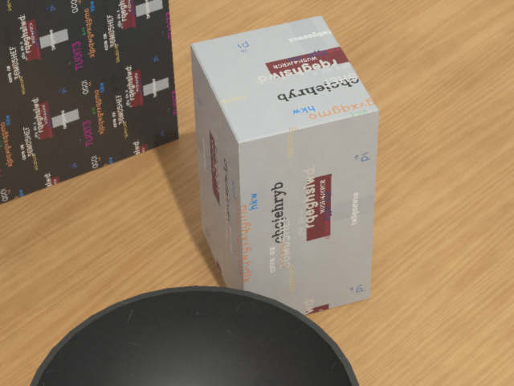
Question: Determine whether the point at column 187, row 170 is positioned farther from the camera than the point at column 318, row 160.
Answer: yep

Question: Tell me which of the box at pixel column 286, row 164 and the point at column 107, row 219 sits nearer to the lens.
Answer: Checking the box at pixel column 286, row 164 against the point at column 107, row 219, the one with less depth is the box at pixel column 286, row 164.

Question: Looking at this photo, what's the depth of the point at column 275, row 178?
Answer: From the viewpoint of this photo, the point at column 275, row 178 is 25.8 inches away.

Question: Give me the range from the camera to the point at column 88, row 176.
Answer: The z-distance from the camera to the point at column 88, row 176 is 31.5 inches.

